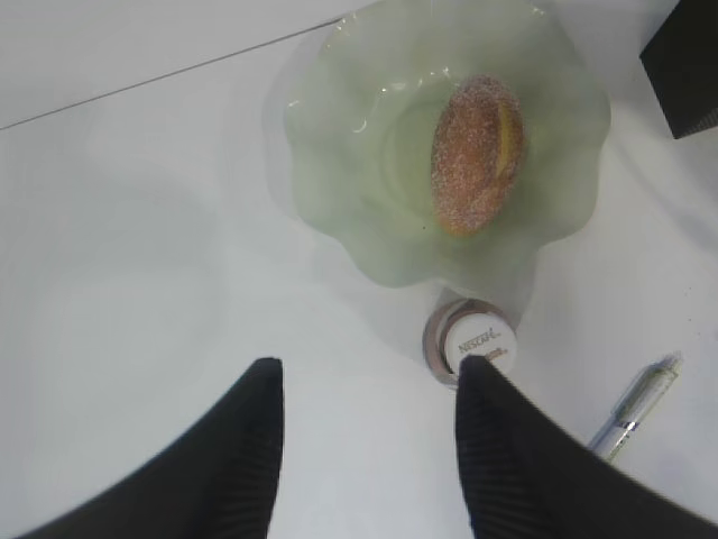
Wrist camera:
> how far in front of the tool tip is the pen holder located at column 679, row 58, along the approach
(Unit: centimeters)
~29.4 cm
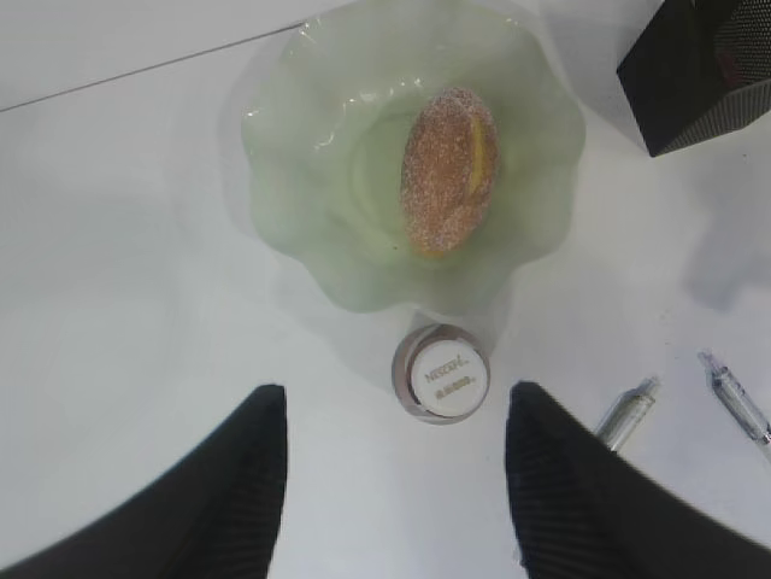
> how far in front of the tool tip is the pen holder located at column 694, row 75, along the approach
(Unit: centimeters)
~26.3 cm
